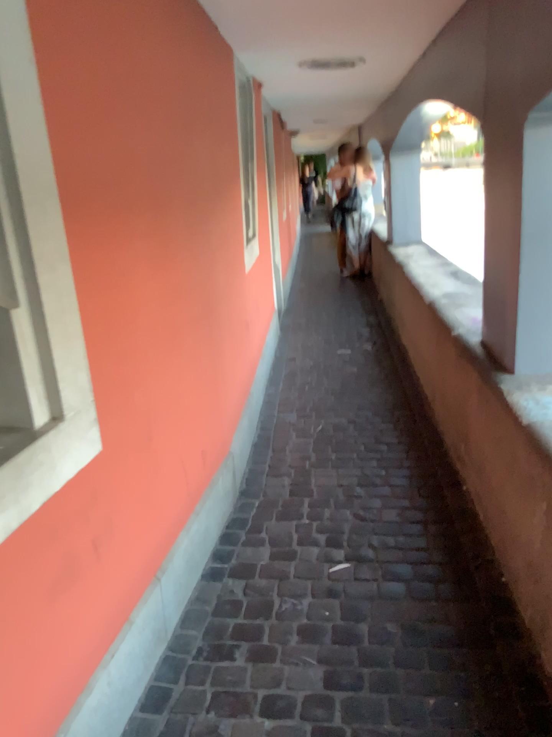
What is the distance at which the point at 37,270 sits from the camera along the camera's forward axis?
1236 millimetres

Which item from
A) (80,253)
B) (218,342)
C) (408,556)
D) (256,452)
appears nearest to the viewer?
(80,253)

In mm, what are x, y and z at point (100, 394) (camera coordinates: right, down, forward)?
(-429, 84, 1486)

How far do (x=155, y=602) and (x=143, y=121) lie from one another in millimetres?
1382

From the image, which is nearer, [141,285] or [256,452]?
[141,285]

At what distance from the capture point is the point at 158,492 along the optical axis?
6.07 feet

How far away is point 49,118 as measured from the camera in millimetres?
1247

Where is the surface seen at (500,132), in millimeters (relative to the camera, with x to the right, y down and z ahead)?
(747, -754, 1998)

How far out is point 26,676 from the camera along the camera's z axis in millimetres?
1208

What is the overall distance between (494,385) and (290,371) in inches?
91.4

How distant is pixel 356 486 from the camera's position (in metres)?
2.68

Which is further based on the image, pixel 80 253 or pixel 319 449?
pixel 319 449

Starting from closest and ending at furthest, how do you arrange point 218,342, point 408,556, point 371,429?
point 408,556 → point 218,342 → point 371,429

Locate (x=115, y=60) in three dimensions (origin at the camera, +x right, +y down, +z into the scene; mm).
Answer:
(-401, -752, 1513)

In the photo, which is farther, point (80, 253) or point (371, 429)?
point (371, 429)

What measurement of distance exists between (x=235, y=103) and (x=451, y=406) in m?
1.97

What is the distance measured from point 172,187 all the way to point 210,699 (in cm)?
151

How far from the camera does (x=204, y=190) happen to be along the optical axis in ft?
7.54

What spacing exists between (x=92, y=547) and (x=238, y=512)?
1.13 metres

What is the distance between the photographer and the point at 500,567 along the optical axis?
1.96m

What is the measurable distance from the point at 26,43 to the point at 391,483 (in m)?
2.15

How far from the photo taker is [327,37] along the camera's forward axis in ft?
9.33

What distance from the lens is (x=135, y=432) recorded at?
169cm
